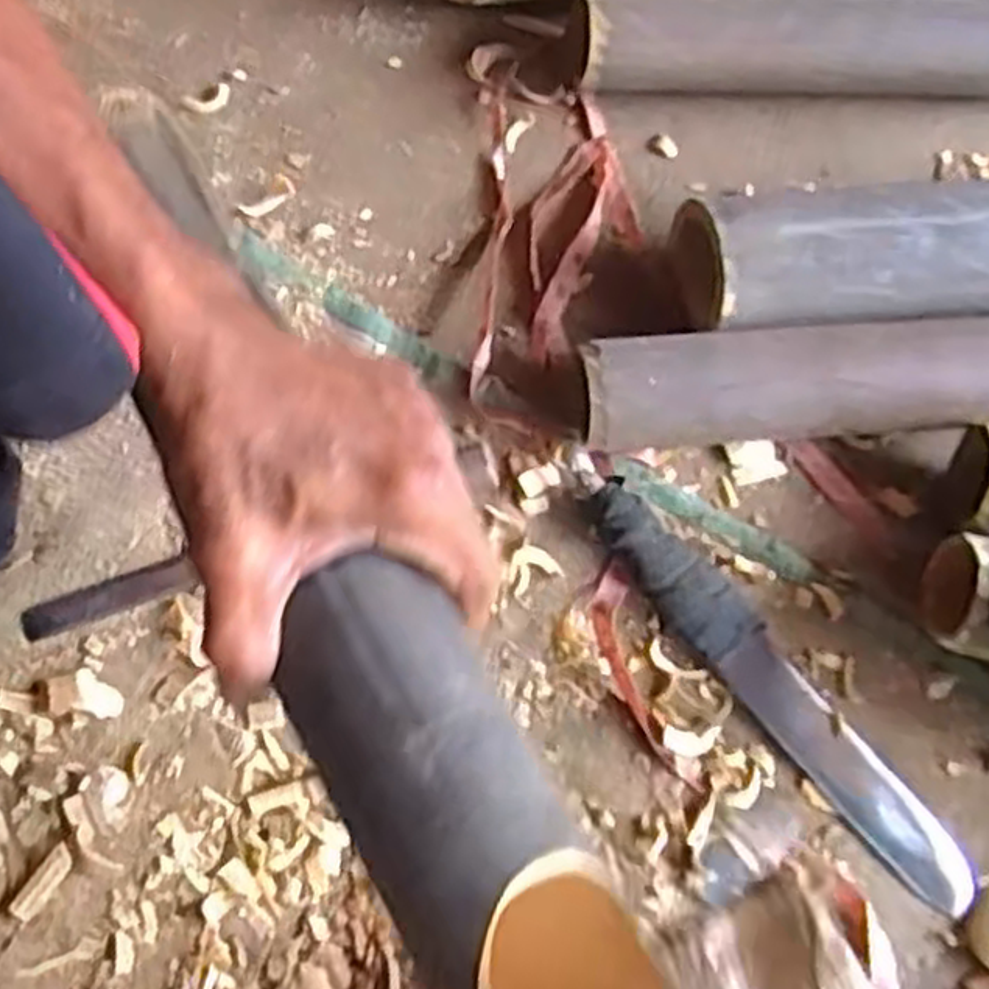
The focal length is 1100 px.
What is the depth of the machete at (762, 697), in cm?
54.3
